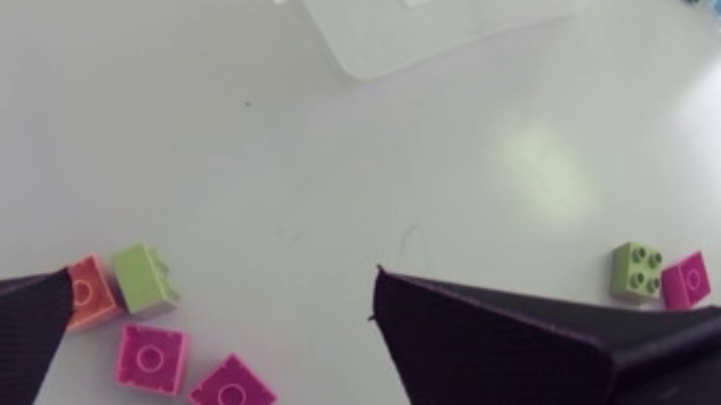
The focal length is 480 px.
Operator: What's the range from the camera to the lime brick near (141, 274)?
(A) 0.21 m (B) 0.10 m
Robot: A
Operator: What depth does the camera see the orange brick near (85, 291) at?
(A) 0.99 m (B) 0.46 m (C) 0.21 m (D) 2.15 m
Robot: C
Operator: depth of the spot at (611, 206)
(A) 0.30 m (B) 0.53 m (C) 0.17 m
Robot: A
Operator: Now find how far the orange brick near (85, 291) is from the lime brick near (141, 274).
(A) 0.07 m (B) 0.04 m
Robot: B
